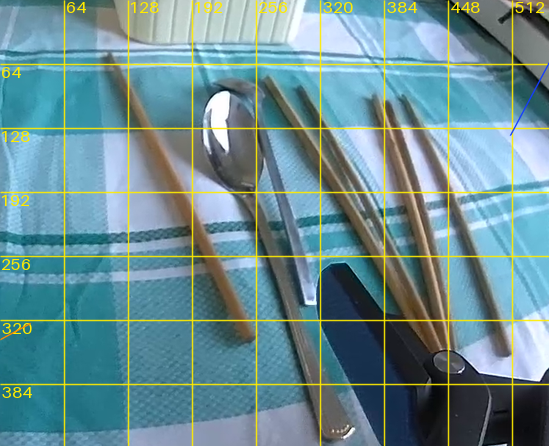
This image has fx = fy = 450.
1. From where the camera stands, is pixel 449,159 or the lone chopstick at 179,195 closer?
the lone chopstick at 179,195
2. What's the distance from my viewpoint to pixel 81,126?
0.252 m
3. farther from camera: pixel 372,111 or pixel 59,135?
pixel 372,111
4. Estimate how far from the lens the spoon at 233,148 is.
0.253 m
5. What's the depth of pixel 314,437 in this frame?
0.177 m
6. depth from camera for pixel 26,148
0.229 m
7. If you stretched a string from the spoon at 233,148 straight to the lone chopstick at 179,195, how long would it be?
0.043 m
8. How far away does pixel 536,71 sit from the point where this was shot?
0.471 m
